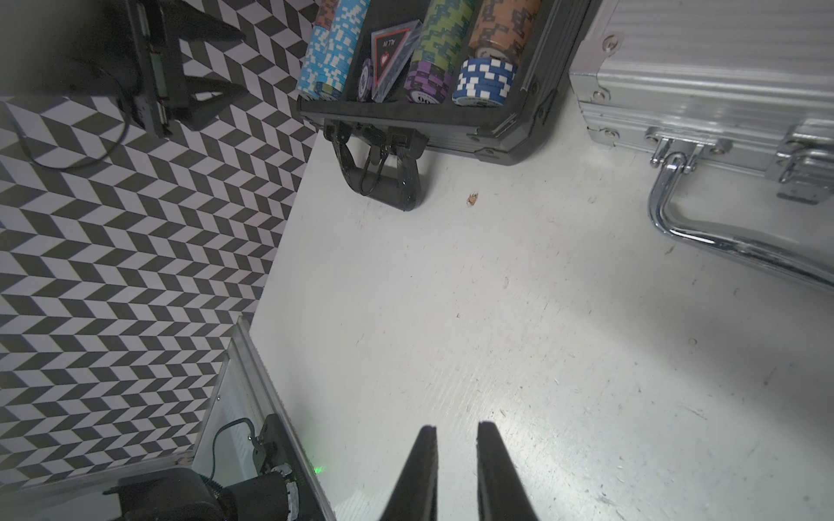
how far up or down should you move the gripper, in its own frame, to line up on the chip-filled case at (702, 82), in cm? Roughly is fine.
The gripper should go 10 cm up.
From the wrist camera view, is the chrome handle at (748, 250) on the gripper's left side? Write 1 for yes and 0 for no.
0
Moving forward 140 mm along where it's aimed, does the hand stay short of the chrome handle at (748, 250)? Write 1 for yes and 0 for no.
0
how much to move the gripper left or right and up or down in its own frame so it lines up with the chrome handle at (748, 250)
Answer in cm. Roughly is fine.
The gripper should go 15 cm right and 3 cm up.
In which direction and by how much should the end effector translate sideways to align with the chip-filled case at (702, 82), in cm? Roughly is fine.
10 cm right.
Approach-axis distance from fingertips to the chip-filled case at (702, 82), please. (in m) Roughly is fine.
About 0.07 m, forward only.
